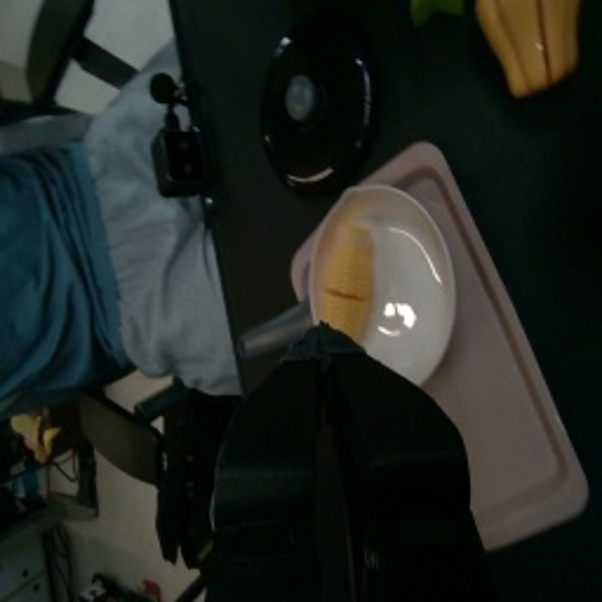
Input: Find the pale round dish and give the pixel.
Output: (x=405, y=318)
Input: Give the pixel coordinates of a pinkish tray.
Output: (x=506, y=412)
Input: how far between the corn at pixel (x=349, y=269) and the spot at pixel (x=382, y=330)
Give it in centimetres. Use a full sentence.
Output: In the real scene, the corn at pixel (x=349, y=269) and the spot at pixel (x=382, y=330) are separated by 4.9 centimeters, point to point.
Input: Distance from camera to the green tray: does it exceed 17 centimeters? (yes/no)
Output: This image doesn't seem to have a green tray in it.
